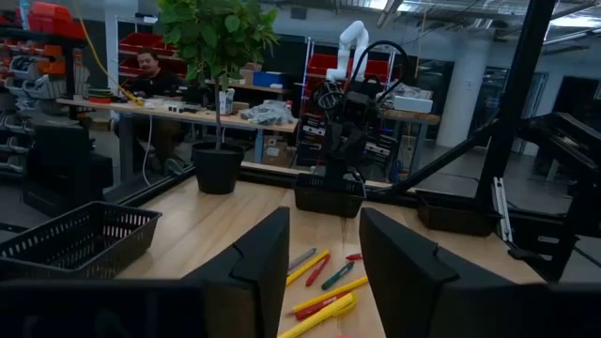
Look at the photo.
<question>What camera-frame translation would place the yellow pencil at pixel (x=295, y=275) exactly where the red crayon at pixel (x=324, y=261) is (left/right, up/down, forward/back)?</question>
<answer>Right: 4.3 cm, up: 0.6 cm, forward: 4.5 cm</answer>
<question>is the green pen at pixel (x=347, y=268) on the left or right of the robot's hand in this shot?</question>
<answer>Right</answer>
